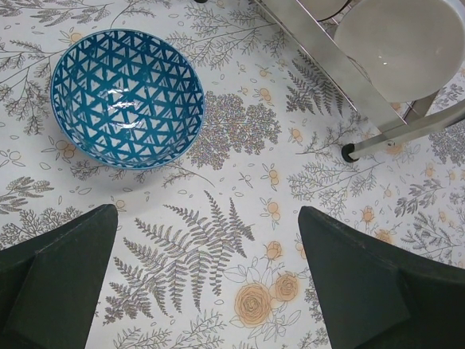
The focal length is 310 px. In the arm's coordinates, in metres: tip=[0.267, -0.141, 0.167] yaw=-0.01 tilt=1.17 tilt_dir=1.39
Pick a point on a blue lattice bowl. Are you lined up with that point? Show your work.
Blue lattice bowl: pixel (126, 94)
Spot straight below the gripper: (148, 234)
Offset right in the image ≈ -0.030 m
Offset up in the image ≈ 0.126 m
Image right, in the arm's axes = (cos(yaw), sin(yaw)) = (cos(-0.01), sin(-0.01)) = (1.000, -0.010)
Image up, in the arm's axes = (-sin(yaw), cos(yaw)) = (0.010, 1.000)
Move = offset right * image right + offset up * image up = -0.030 * (1.000, -0.010) + 0.126 * (0.010, 1.000) = (-0.029, 0.126) m
Target = tip + move = (0.267, -0.141) + (-0.029, 0.126) = (0.238, -0.015) m
Length of the move = sqrt((-0.029)^2 + 0.126^2) = 0.129 m
Lined up (within 0.02 m)? 0.129 >= 0.02, so no
